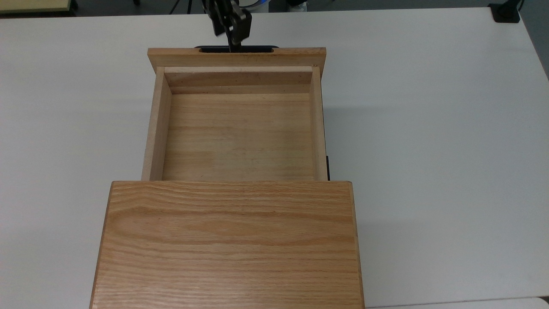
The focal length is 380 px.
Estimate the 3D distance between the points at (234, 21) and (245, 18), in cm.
1.7
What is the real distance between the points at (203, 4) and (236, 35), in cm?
10.8
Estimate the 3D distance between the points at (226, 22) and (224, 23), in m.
0.005
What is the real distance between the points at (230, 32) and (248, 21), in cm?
5.2
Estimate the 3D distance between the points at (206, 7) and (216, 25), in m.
0.033
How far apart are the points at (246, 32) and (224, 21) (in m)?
0.040
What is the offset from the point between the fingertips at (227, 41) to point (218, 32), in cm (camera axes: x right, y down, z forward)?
-1.8, -1.7, 0.2
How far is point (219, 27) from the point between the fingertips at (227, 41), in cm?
2.8
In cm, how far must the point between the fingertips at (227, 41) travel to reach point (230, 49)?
3.1
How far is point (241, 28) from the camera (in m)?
0.603
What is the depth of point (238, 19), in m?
0.579
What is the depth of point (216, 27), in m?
0.687
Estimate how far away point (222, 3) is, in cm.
59.3
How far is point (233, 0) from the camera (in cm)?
58.4
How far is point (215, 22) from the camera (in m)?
0.676
